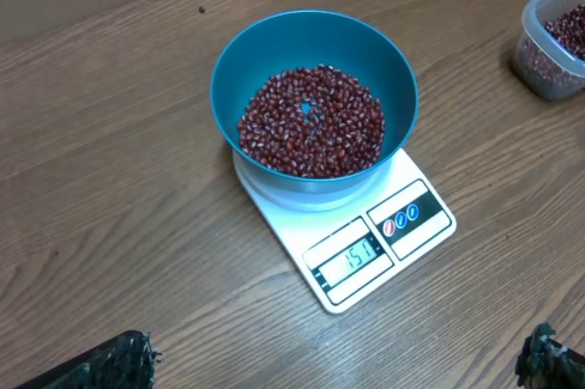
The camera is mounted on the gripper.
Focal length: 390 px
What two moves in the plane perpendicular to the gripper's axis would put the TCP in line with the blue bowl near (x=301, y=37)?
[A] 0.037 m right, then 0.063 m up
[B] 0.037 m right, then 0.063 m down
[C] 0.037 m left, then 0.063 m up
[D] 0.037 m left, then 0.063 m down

[C] 0.037 m left, then 0.063 m up

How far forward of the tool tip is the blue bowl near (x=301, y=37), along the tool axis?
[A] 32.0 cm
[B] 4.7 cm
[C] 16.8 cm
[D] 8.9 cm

[A] 32.0 cm

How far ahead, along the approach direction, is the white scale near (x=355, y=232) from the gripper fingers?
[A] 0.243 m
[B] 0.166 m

[A] 0.243 m

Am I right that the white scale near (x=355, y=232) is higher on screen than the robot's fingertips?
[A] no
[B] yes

[B] yes

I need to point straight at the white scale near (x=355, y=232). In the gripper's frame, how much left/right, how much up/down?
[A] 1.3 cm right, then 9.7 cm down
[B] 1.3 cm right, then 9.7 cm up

[A] 1.3 cm right, then 9.7 cm down

